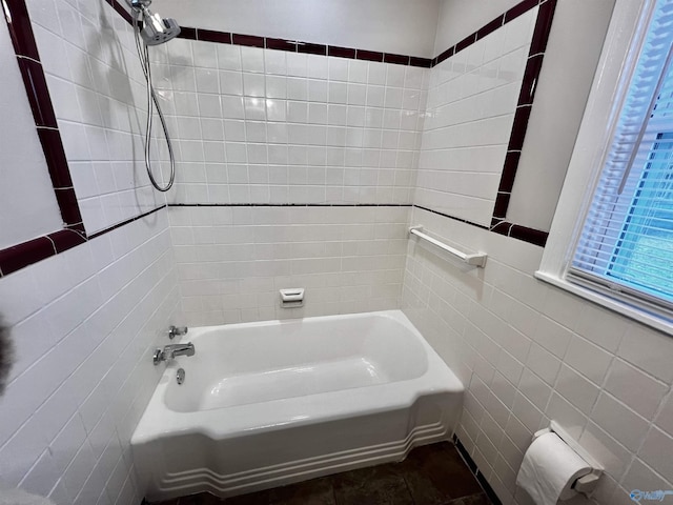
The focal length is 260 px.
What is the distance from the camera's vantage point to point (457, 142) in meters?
1.24

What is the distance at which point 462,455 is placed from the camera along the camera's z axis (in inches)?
50.9

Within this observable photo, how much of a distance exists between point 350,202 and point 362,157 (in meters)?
0.26

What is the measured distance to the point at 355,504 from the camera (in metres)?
1.09

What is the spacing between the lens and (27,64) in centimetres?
58

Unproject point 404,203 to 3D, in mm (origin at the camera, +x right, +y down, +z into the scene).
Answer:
(422, -304, 1639)

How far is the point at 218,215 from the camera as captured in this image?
1.44 m

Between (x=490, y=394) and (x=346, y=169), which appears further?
(x=346, y=169)

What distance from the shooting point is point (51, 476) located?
0.61 metres

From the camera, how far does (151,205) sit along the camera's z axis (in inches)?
47.3

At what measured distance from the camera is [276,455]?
3.59ft

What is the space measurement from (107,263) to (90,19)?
759 millimetres

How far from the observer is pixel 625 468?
0.66m

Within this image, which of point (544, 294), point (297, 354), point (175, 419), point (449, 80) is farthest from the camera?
point (297, 354)

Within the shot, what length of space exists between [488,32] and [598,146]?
0.68 m

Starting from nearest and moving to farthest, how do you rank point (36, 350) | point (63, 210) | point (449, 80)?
point (36, 350), point (63, 210), point (449, 80)

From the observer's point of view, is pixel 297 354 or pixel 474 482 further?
pixel 297 354

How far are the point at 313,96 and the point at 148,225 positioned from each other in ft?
3.30

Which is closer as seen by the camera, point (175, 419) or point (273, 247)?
point (175, 419)

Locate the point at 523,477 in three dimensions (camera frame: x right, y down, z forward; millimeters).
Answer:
(609, 732, 859)

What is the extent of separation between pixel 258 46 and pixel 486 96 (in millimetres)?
1050

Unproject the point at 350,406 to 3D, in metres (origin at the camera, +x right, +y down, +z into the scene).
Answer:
(0.06, 0.65, 1.11)

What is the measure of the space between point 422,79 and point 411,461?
196 cm
